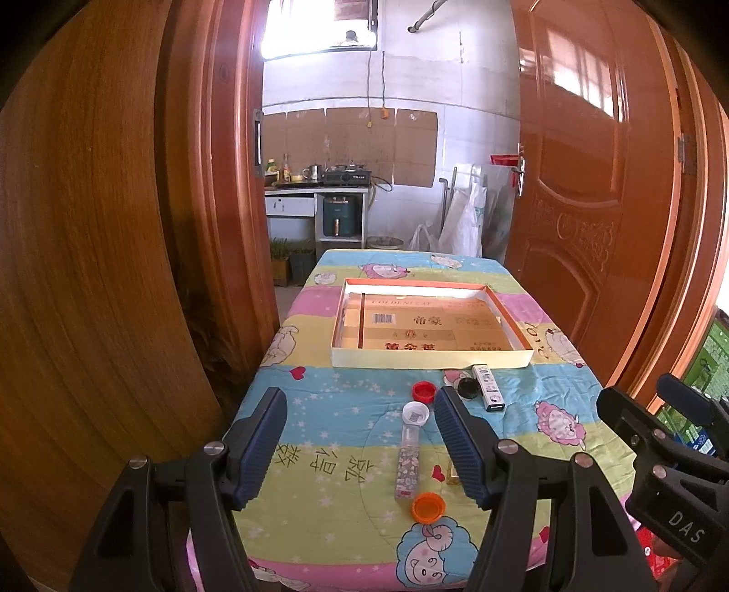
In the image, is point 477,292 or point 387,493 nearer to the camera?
point 387,493

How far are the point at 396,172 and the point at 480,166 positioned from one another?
71.3 centimetres

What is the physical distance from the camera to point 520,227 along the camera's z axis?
40.37 inches

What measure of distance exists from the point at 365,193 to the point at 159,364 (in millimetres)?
1727

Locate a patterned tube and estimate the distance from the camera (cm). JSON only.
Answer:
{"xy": [407, 460], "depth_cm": 23.8}

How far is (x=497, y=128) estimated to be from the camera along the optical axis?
5.618ft

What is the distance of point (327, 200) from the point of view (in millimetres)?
1808

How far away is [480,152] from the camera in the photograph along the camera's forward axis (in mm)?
1849

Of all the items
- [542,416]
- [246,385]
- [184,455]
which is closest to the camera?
[184,455]

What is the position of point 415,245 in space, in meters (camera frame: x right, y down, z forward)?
(0.293, -0.399, 1.484)

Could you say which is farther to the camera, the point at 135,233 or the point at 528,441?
the point at 528,441

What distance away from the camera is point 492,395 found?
316mm

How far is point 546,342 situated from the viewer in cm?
42.7

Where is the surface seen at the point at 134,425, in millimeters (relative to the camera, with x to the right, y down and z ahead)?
(-185, 87, 158)

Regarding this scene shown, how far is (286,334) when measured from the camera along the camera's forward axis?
0.430 m

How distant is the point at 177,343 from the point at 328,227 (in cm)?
180.2

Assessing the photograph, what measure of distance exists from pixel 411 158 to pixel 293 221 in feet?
3.495

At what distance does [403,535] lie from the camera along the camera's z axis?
18.6cm
